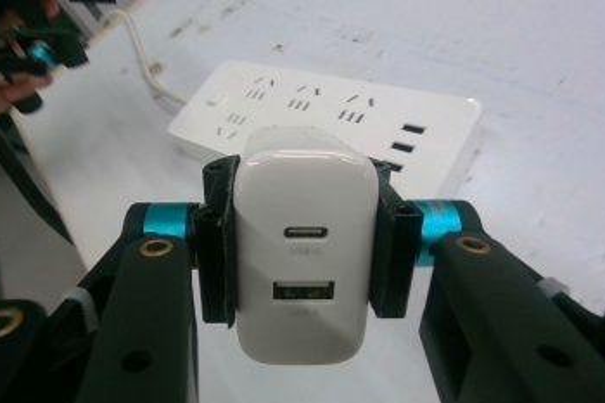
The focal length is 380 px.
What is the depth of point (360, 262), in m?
0.09
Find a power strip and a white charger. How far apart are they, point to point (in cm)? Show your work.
Power strip: at (408, 127), depth ≈ 21.9 cm
White charger: at (305, 196), depth ≈ 8.9 cm
Difference in the image plane ≈ 8.7 cm
Depth difference = 21.9 - 8.9 = 13.0 cm
Straight-line distance = √(difference in the image plane² + depth difference²) = √(8.7² + 13.0²) = 15.6 cm
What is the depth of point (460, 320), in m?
0.07
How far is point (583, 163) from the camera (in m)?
0.20
